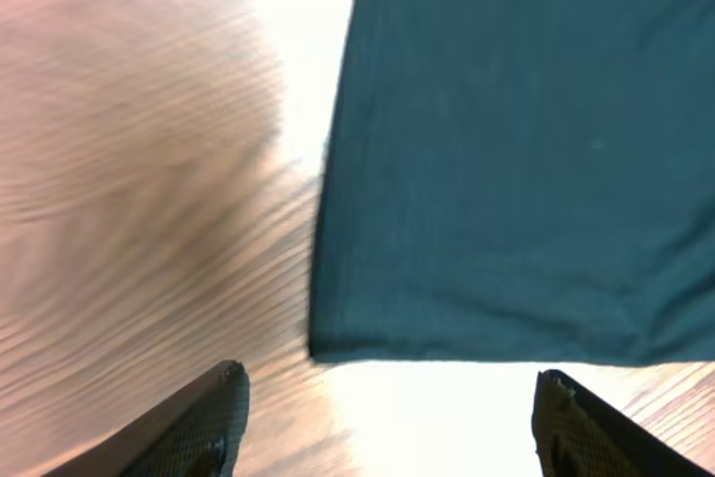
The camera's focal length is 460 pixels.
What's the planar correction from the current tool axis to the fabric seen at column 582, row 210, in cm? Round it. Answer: To line the gripper up with the fabric seen at column 582, row 210 in its own frame, it should move 12 centimetres right and 5 centimetres down.
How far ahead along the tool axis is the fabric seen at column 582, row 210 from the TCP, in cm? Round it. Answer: The fabric seen at column 582, row 210 is 20 centimetres ahead.
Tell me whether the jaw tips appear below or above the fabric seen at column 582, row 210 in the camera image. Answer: The jaw tips appear below the fabric seen at column 582, row 210 in the camera image.
